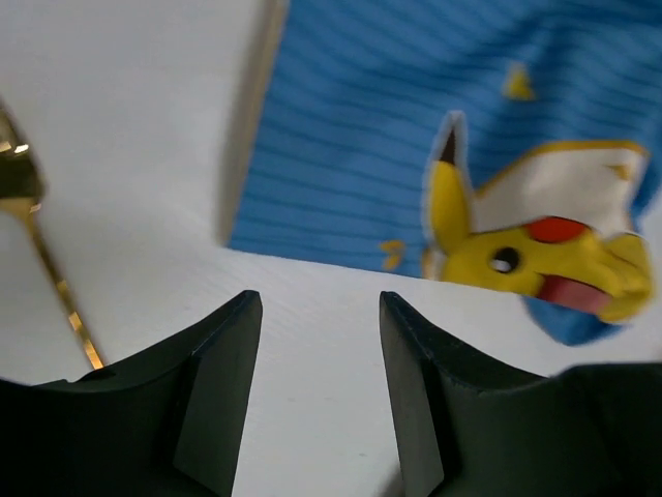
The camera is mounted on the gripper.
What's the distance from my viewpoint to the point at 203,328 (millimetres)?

That's 105 mm.

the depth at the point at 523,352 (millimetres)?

Maybe 364 mm.

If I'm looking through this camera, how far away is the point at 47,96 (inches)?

Close to 6 in.

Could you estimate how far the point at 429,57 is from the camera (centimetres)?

That's 23 cm.

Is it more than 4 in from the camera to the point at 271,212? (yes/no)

Yes

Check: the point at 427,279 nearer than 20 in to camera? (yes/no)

Yes

